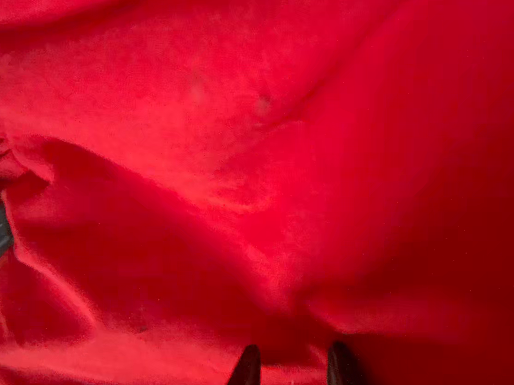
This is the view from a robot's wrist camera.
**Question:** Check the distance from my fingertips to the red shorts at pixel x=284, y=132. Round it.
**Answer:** About 7 cm

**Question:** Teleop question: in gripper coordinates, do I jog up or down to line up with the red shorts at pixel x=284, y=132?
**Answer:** Up

